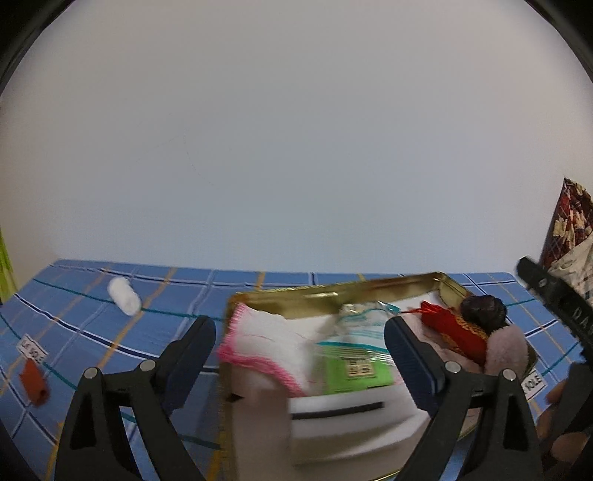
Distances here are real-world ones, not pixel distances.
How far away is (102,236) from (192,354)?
0.472 m

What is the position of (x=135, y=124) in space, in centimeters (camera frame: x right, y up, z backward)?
(-28.1, 22.1, -27.2)

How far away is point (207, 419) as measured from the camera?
14.2cm

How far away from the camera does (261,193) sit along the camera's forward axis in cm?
33.2

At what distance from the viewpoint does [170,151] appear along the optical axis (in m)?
0.299

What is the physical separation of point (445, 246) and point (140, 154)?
575 millimetres

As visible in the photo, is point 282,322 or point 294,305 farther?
point 294,305

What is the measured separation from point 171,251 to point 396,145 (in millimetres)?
418

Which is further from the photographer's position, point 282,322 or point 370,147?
point 370,147

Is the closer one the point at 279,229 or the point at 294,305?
the point at 294,305

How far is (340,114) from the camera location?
281 mm

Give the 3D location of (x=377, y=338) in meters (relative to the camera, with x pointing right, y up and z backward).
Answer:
(0.064, -0.070, -0.167)

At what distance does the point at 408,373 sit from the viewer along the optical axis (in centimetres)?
7.7

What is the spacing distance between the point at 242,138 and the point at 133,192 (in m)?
0.225

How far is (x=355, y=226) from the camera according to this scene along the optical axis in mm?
354

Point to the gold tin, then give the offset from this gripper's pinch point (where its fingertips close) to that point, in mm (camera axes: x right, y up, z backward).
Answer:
(334, 292), offset (43, -14, -136)

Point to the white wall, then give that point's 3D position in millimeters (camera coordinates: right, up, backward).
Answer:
(297, 148), at (-1, 149, -305)

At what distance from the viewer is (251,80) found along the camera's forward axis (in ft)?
0.847

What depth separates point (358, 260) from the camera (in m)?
0.380
